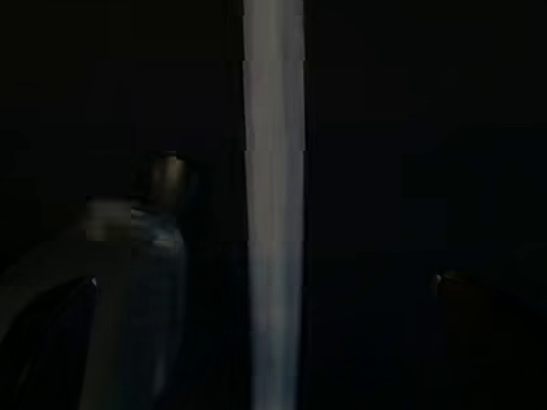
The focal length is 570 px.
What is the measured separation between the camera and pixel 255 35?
61.3 centimetres

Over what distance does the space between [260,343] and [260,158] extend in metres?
0.21

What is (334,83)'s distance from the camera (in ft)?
2.03

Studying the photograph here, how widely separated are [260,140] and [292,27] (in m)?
0.12

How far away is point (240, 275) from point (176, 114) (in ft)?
0.63

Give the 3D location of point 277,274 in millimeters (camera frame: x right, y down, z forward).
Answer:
(3, 78, 641)

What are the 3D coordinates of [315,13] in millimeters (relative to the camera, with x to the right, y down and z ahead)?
(43, -204, 614)

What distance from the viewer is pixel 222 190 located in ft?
2.05

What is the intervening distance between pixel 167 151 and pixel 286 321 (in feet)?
0.78

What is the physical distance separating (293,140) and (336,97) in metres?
0.06

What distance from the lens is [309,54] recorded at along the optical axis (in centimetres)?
61.6

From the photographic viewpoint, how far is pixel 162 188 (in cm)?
60.1

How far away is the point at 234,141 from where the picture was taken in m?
0.62

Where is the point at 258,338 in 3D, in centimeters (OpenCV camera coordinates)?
(-1.8, 15.5, 66.0)

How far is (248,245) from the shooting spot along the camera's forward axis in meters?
0.64

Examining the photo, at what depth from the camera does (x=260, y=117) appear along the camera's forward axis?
0.62 m

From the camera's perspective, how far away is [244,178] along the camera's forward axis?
2.050ft
